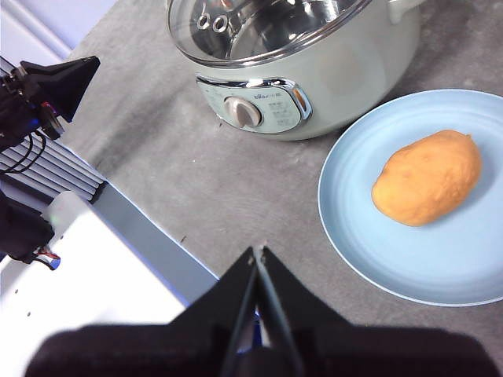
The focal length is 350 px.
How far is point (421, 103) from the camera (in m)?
0.346
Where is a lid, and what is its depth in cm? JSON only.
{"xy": [222, 33], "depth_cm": 41.3}
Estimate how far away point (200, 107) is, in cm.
50.3
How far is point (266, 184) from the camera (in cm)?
40.0
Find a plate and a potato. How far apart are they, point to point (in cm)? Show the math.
Plate: at (444, 262), depth ≈ 29.0 cm
Potato: at (428, 177), depth ≈ 27.3 cm
Offset in the image plane ≈ 7.2 cm
Depth offset = 29.0 − 27.3 = 1.7 cm
Total distance = √(offset in the image plane² + depth offset²) = √(7.2² + 1.7²) = 7.4 cm
